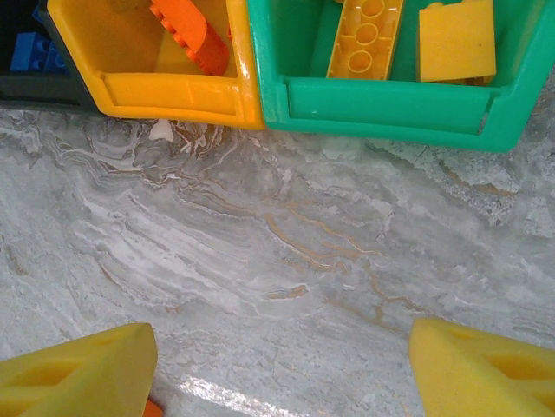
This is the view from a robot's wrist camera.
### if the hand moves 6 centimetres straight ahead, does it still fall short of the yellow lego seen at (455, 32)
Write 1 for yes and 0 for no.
1

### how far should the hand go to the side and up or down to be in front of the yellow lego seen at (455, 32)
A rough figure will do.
8 centimetres to the right and 8 centimetres up

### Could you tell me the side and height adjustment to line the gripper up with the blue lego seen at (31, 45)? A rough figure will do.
19 centimetres to the left and 8 centimetres up

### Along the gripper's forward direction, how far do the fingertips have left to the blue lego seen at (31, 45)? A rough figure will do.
22 centimetres

